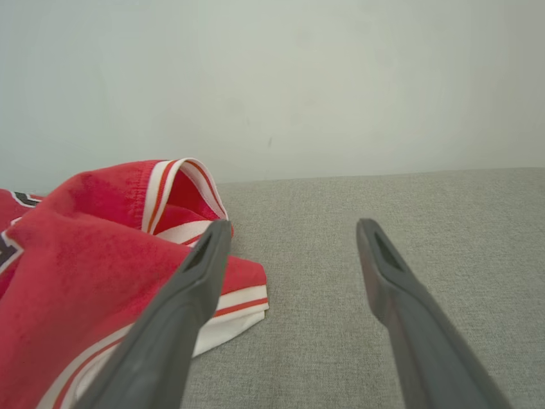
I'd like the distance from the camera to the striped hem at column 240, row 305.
20.5 centimeters
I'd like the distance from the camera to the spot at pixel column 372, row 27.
41.8 centimeters
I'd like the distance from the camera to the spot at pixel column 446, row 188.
33.0 centimeters
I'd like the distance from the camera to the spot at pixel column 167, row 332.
7.1 centimeters
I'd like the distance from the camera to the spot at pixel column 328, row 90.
47.4 centimeters
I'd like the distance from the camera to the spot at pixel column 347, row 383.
17.6 centimeters
